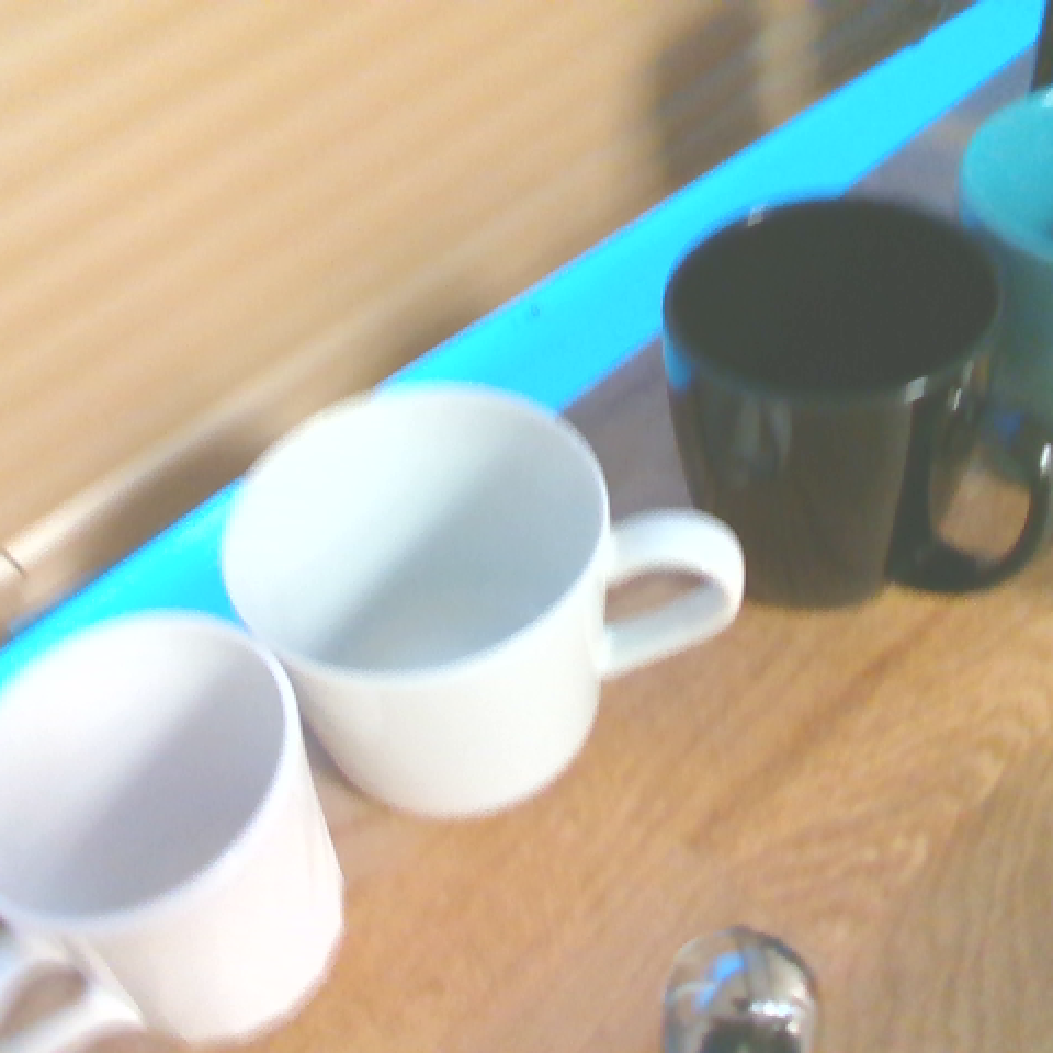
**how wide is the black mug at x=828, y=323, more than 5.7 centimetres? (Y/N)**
Y

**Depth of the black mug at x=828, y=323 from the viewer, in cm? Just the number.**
39.0

